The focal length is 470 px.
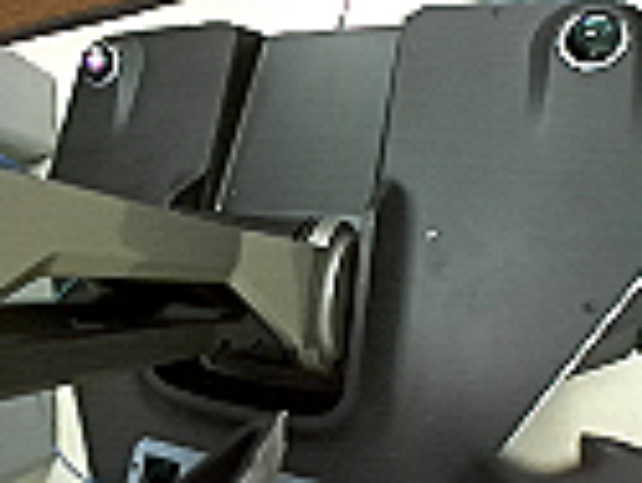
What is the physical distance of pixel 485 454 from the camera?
351 millimetres

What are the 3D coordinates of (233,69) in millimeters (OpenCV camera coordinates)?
(-97, -194, 532)

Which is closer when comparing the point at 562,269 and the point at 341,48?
the point at 562,269

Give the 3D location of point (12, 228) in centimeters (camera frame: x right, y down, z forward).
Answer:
(-10.0, -0.4, 16.0)

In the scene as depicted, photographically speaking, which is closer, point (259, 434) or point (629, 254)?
point (259, 434)

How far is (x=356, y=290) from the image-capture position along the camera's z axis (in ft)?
1.21

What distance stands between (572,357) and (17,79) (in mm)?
1036

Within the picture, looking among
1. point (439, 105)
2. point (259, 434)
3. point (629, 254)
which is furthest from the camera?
point (439, 105)

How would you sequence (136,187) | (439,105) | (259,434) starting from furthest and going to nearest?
(136,187)
(439,105)
(259,434)

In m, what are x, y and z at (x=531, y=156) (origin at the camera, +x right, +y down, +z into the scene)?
(0.185, -0.075, 0.394)

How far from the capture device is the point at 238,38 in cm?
54.1

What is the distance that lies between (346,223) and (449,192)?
113 mm

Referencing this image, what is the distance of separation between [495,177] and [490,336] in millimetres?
139

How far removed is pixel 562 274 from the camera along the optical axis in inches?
14.39

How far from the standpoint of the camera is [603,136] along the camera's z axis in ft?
1.23

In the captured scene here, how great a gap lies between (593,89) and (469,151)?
0.12 metres

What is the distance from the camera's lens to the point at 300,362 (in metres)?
0.33

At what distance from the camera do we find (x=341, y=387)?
38.9 cm

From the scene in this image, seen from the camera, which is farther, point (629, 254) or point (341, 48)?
point (341, 48)

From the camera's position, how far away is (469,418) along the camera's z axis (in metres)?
0.36

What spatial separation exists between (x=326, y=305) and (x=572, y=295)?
20.0cm

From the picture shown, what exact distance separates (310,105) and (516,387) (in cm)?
35.3

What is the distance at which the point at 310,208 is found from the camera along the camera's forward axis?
47.5 cm
